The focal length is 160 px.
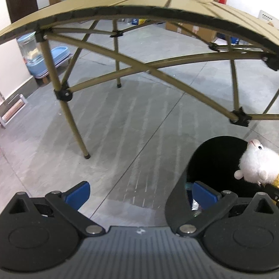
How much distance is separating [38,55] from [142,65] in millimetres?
936

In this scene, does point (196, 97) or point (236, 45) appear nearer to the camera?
point (196, 97)

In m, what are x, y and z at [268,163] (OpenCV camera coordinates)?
(0.176, 0.032, 0.165)

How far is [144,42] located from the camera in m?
1.201

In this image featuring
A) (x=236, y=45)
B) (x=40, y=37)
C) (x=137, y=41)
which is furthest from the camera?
(x=137, y=41)

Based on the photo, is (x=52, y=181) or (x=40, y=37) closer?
(x=40, y=37)

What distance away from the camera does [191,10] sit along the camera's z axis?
12.1 centimetres

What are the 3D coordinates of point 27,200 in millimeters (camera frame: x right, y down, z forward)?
(-67, 36, 73)

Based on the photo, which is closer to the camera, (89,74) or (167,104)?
(167,104)

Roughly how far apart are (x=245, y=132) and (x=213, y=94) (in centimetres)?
28.7

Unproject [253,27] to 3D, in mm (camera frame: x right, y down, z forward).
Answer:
(142, -143, 125)

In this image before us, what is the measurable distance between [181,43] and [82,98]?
40.26 inches

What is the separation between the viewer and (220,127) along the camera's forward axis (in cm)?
67.1

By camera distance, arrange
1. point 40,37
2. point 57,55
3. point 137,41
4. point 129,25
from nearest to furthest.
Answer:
point 40,37, point 57,55, point 137,41, point 129,25

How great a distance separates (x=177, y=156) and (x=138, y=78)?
1.670 feet

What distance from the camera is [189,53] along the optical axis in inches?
43.16

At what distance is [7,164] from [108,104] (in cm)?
57.1

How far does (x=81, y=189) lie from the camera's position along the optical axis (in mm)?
115

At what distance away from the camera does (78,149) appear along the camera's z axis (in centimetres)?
60.3

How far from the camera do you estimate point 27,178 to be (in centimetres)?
52.2

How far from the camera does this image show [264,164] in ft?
0.538

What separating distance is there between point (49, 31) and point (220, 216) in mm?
327

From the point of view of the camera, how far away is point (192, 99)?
0.769 metres
